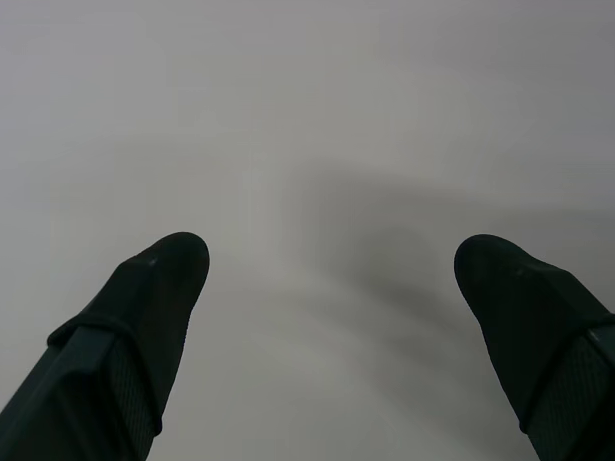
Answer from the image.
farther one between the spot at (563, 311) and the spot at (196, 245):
spot at (196, 245)
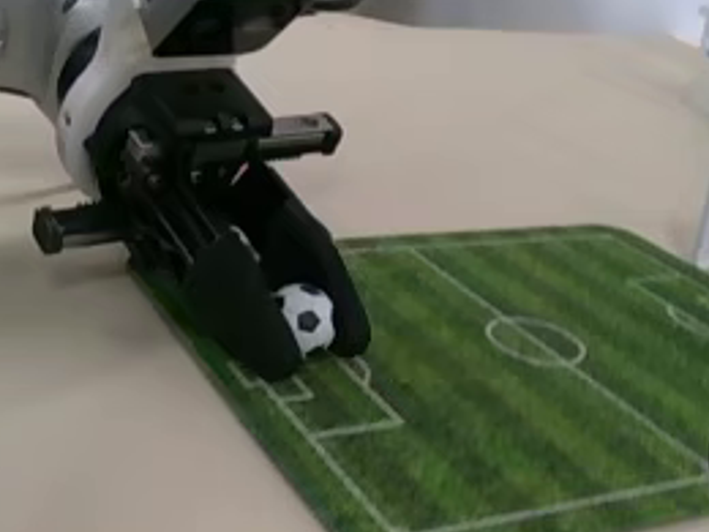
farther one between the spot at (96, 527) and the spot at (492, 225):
spot at (492, 225)
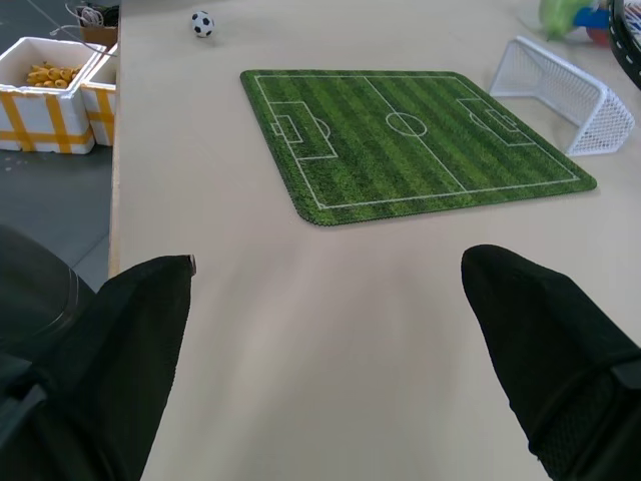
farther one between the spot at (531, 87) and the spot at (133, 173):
spot at (531, 87)
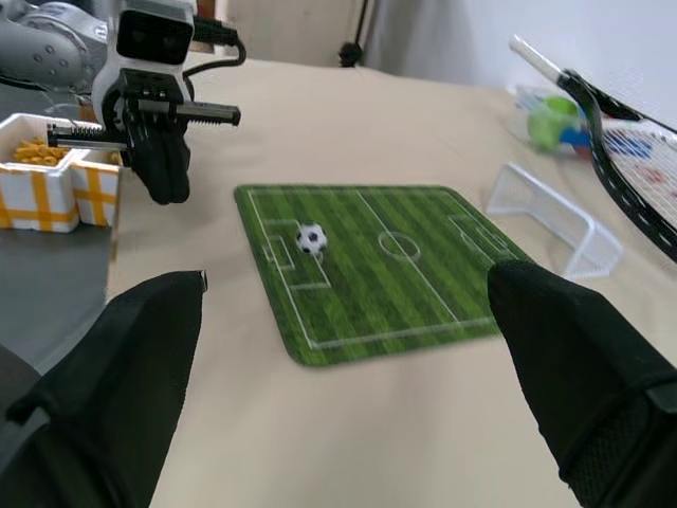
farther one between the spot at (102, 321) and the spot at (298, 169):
spot at (298, 169)
